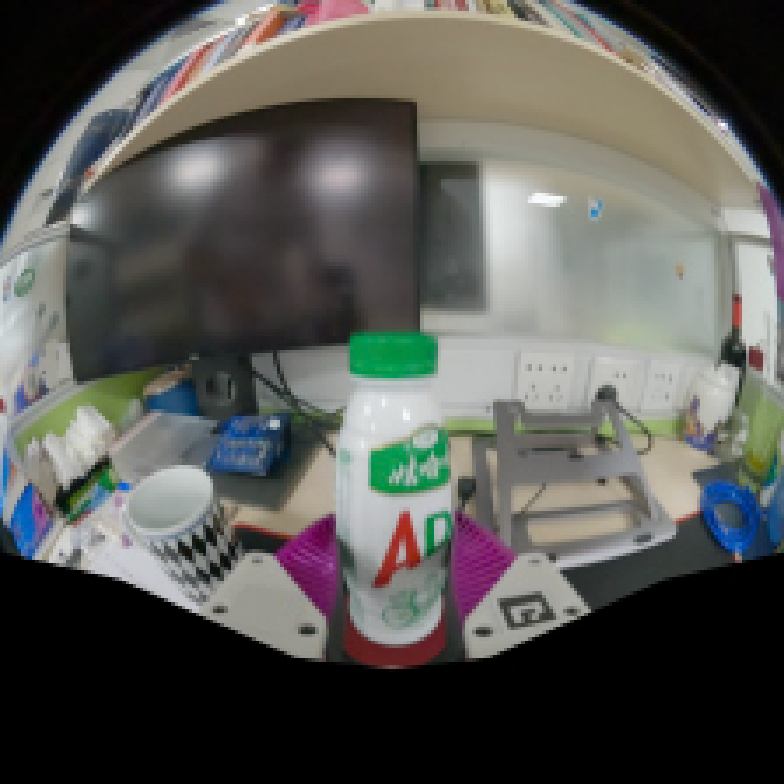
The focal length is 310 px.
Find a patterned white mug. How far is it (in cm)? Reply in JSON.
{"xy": [176, 512], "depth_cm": 19.2}
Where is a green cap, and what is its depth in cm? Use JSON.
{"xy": [372, 355], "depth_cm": 10.2}
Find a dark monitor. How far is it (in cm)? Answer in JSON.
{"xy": [295, 225], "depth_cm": 29.1}
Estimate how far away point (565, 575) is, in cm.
19.6
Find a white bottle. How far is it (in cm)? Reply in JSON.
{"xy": [393, 495], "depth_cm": 10.0}
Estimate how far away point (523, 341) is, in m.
0.393
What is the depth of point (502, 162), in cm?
32.0
